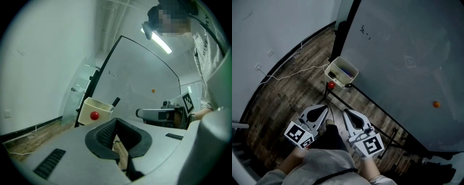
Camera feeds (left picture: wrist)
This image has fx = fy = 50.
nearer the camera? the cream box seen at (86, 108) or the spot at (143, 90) the cream box seen at (86, 108)
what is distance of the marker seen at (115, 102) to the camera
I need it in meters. 0.224m
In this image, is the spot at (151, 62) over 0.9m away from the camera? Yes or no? no
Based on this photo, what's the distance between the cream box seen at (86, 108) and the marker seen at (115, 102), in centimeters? 11.7cm
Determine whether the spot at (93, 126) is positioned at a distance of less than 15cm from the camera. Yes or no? yes
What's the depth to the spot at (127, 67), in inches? 15.7in
